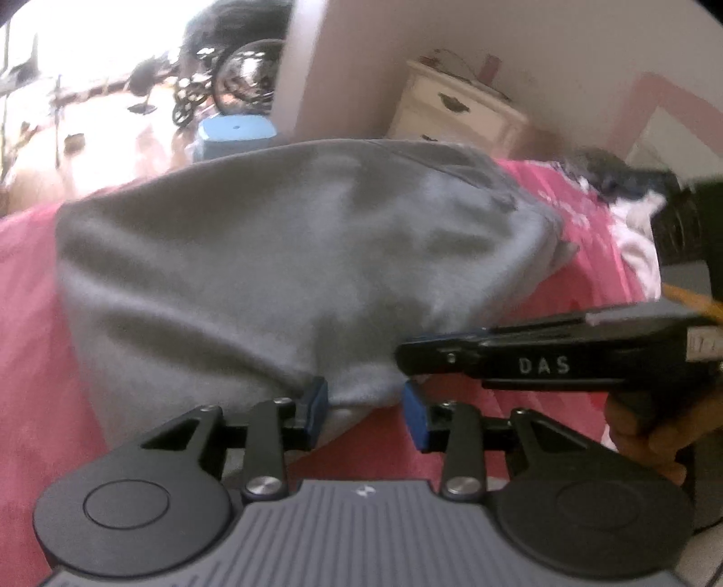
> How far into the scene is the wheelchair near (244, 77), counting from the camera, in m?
1.376 m
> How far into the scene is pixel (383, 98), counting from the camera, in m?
1.250 m
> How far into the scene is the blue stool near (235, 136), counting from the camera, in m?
0.852 m
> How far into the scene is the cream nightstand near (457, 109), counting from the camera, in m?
1.013 m
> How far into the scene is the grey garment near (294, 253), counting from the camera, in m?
0.208 m
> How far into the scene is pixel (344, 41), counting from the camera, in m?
0.980 m
